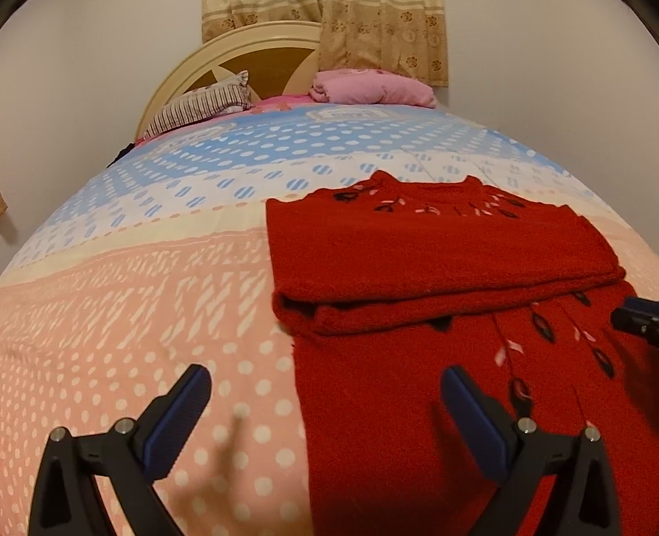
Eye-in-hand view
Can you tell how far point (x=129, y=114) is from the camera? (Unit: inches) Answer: Maybe 50.9 in.
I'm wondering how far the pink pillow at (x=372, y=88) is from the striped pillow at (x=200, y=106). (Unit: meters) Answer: Straight line: 0.867 m.
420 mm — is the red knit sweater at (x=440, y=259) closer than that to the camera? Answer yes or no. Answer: Yes
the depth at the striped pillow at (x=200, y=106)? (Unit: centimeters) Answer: Approximately 115.4 cm.
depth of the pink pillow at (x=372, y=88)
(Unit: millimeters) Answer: That's 1041 mm.
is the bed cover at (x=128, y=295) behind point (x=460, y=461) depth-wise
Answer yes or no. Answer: Yes
